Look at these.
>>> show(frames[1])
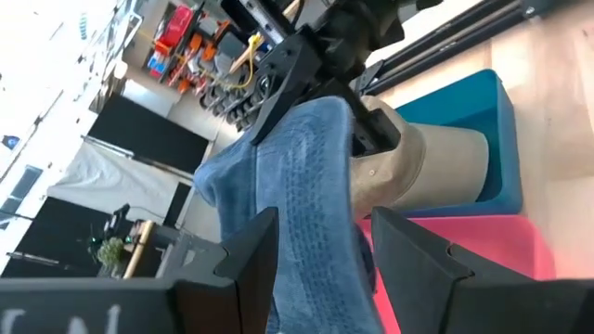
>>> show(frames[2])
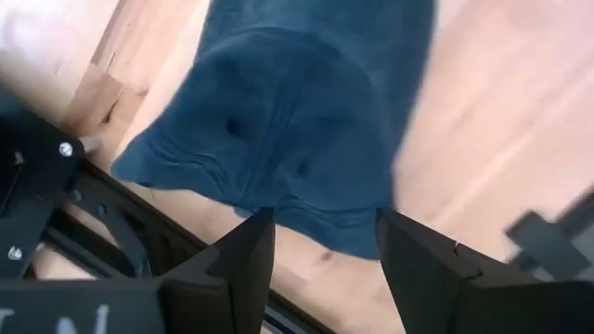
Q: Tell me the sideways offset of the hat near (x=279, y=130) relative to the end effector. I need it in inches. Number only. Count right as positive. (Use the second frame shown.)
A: -0.9
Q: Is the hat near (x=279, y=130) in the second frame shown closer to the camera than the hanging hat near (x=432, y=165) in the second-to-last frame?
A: yes
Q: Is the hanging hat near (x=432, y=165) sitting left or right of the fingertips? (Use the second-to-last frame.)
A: right
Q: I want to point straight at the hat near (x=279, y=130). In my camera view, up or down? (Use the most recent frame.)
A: up
